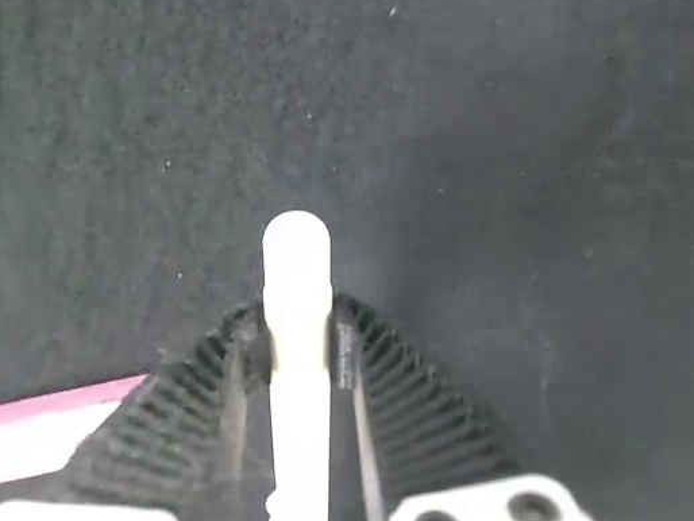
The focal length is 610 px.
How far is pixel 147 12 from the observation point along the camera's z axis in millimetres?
161

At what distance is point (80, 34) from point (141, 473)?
4.89 inches

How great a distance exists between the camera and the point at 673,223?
0.18 meters

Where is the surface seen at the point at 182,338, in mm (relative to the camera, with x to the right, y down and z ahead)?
(-49, 23, 182)

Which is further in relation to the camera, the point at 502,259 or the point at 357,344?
the point at 502,259

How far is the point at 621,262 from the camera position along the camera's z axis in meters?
0.19

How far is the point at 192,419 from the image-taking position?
3.77 inches

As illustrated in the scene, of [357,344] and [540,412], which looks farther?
[540,412]

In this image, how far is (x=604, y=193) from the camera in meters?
0.18

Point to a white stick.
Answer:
[296,257]

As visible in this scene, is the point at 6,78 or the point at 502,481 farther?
the point at 6,78

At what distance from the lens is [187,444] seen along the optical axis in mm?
91

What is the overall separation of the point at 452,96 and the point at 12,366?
0.15 metres

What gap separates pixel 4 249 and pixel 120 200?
3.5 cm

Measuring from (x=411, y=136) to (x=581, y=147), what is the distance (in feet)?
0.17

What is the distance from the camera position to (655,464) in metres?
0.20

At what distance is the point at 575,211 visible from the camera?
18.2cm

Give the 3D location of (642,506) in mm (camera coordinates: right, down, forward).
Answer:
(100, 83, 208)
